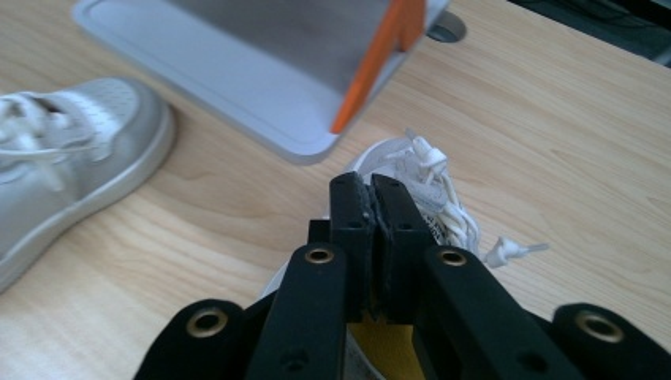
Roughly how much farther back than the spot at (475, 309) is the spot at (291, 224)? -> 0.159 meters
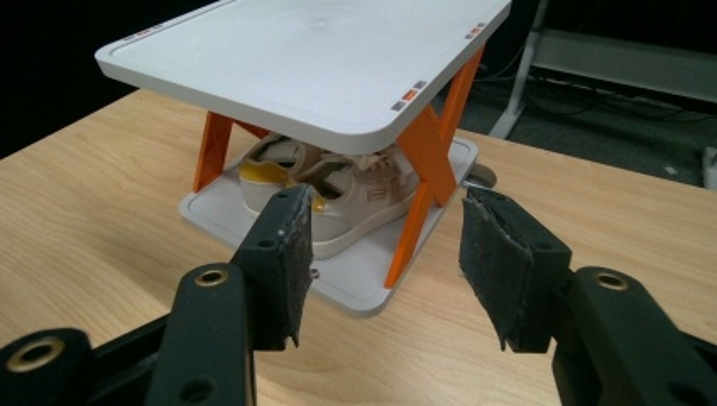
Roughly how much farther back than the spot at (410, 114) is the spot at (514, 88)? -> 1.317 meters
